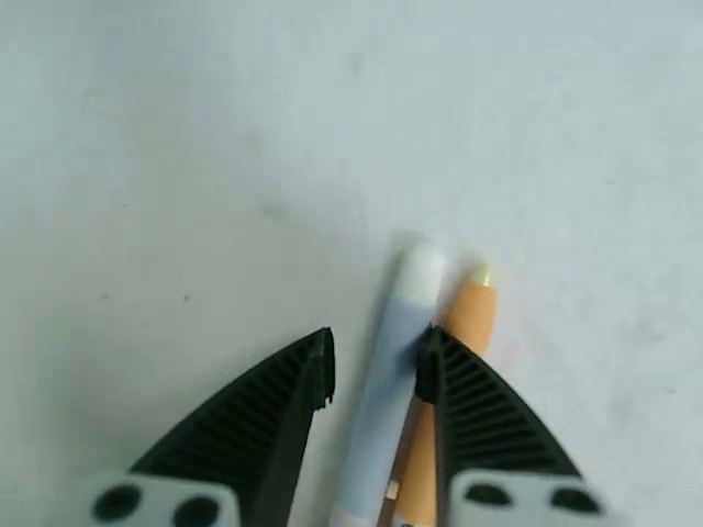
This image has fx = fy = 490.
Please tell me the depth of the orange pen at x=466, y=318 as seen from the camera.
about 5.2in
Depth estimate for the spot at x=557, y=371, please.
about 5.3in
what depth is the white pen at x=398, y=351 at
about 5.3in
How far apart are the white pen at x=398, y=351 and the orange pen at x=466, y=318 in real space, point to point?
about 0.8in
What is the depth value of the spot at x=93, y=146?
about 5.4in
